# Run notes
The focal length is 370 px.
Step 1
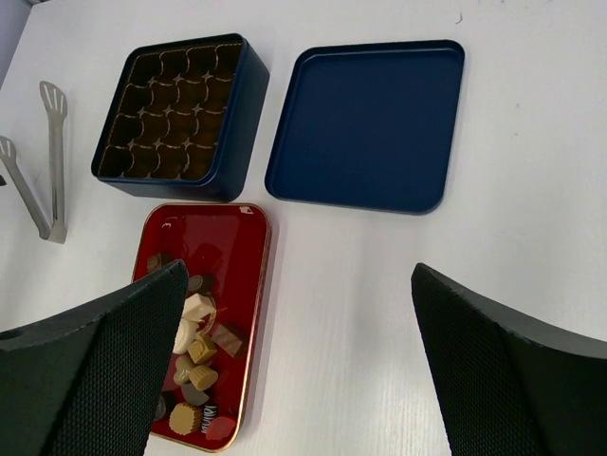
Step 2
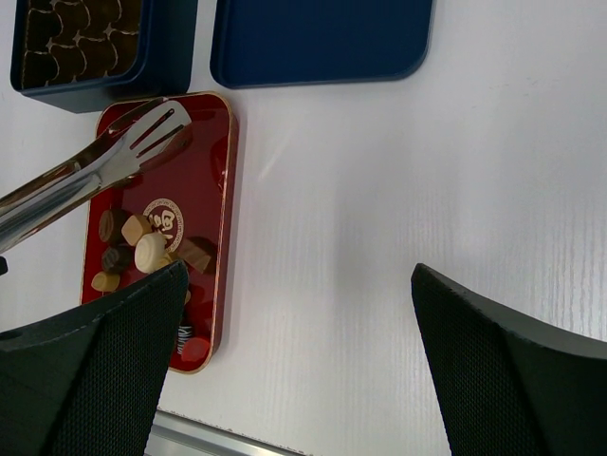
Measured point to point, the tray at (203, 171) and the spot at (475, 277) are 24 cm apart.
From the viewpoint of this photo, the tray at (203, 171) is 33 cm away.
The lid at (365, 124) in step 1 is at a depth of 39 cm.
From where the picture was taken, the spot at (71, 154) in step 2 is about 42 cm away.
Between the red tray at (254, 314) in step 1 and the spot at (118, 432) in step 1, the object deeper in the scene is the red tray at (254, 314) in step 1.
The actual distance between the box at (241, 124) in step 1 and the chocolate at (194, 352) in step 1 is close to 24 cm.
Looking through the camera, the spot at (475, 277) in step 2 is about 24 cm away.
